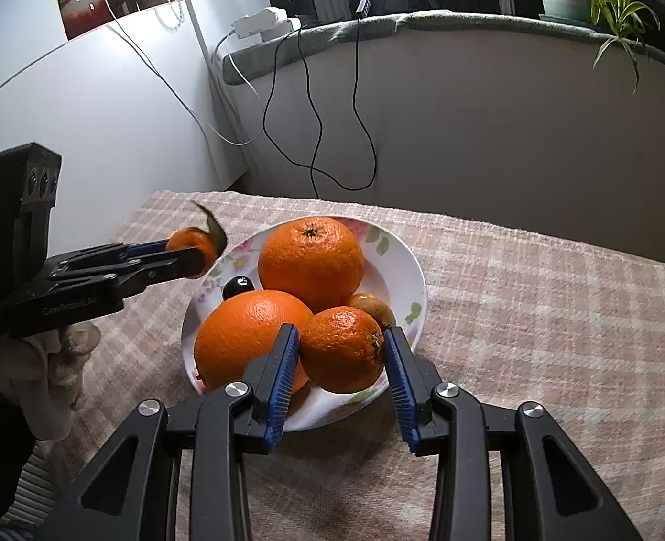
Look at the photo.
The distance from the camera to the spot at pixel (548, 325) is 0.17 m.
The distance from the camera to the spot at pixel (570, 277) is 0.19 m.
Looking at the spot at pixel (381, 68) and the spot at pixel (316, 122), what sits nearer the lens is the spot at pixel (381, 68).
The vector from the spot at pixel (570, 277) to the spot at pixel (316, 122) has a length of 0.52 m.
